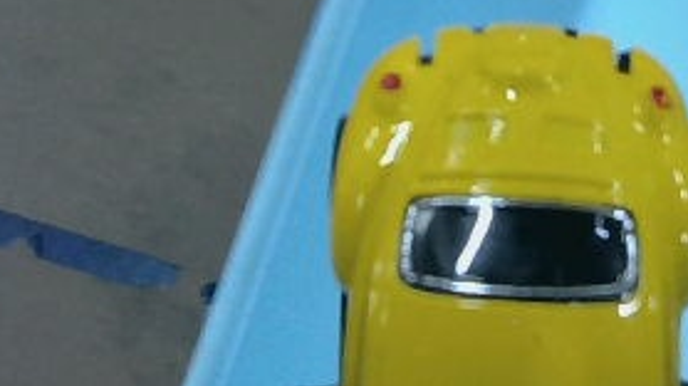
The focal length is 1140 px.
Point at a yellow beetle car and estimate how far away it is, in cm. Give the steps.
Pixel: (516, 181)
Edges: (345, 329), (676, 329)
Size in pixels = 676 - 345 = 331 px
Real size: about 4.1 cm
Depth = focal length * real size / size in pixels = 1140 * 4.1 / 331 = 14.1 cm
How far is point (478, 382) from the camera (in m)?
0.137
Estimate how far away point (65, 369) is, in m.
0.324
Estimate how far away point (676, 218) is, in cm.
14.5
